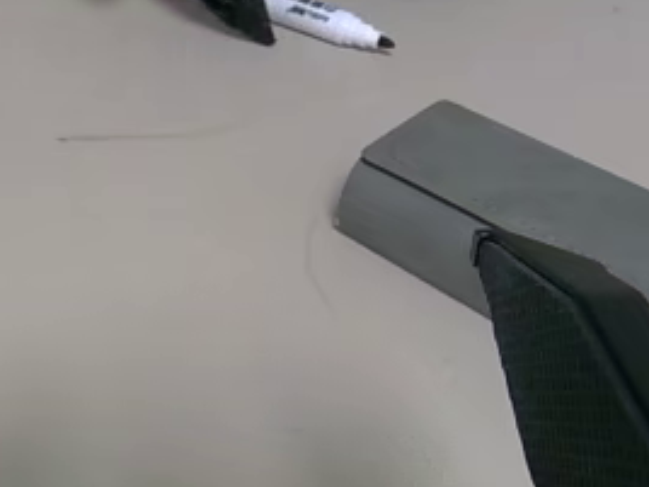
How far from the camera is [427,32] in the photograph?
1.347ft

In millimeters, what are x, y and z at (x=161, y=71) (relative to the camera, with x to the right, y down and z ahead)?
(-62, -66, 359)

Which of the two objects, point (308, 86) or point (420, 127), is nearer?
point (420, 127)

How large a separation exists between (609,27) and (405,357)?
227mm

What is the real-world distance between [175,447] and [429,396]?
7.0cm

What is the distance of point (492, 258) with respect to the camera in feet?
0.43

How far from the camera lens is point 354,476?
23.7 cm

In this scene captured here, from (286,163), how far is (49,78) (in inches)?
3.77

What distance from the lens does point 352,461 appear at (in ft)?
0.79

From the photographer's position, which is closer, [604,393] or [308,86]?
[604,393]

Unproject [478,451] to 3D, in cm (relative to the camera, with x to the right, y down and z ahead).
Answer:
(3.7, 5.2, 25.0)

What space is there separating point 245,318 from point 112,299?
1.50 inches

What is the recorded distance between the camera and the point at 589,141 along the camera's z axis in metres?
0.36

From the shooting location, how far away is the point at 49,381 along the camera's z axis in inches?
9.43

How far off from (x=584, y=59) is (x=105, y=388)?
0.26 metres

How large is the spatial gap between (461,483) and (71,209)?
5.50 inches

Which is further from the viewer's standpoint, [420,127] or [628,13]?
[628,13]

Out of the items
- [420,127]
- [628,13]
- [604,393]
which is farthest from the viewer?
[628,13]

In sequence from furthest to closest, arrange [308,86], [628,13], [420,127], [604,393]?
[628,13], [308,86], [420,127], [604,393]

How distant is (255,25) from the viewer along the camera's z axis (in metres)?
0.38

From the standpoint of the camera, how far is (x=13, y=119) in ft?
1.05

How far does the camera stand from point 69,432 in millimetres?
230

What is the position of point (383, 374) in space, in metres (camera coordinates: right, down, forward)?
(0.015, 0.035, 0.264)
